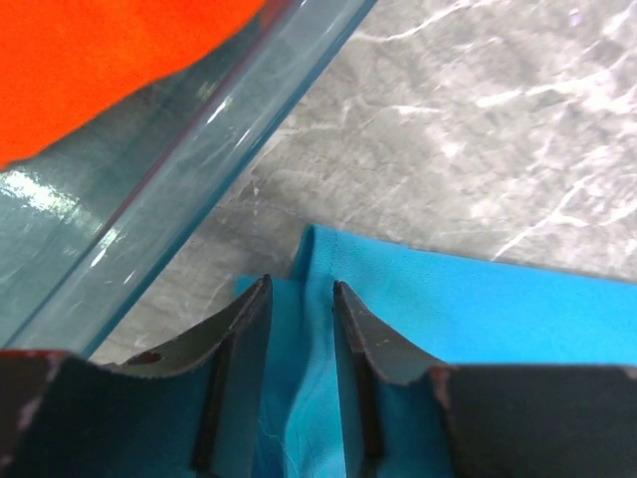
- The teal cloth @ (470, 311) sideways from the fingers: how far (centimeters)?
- right: 8.8 centimeters
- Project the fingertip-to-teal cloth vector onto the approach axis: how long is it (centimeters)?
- about 2.4 centimeters
